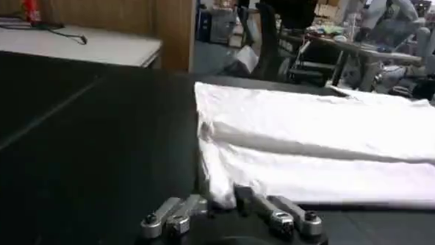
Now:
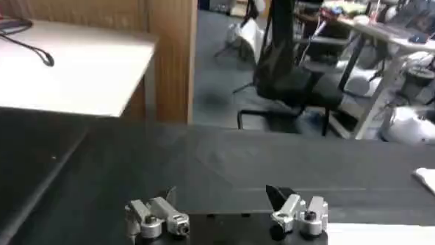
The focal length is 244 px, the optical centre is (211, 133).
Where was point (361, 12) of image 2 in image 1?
[340, 32]
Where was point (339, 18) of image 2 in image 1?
[320, 38]
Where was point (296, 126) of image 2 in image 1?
hidden
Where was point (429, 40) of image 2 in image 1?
[394, 51]
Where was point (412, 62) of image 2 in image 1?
[387, 73]
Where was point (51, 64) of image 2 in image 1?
[85, 43]
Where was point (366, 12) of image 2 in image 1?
[344, 33]
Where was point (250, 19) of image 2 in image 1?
[246, 46]
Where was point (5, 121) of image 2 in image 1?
[61, 62]
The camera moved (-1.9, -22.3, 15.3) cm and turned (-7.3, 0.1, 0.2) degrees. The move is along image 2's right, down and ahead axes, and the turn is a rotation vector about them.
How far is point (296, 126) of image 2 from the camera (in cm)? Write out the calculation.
Same point in image 1: hidden, so can't triangulate
Depth ≈ 209.1 cm
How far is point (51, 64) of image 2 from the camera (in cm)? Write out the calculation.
Same point in image 1: (85, 43)
Lens distortion: small
With the camera's turn undone = (85, 43) rotated by (7.3, -0.1, -0.2) degrees = (77, 6)
Disparity in y = 6 - 64 = -58 px
Pixels from centre = 6 - 133 = -127 px
Depth = (focal length · move down - pixels from centre · move ahead) / disparity = (244 · (-22.3) - (-127) · 15.3) / (-58) = (-5441.2 - (-1943.1)) / (-58) = -3498.1 / (-58) = 60.3 cm
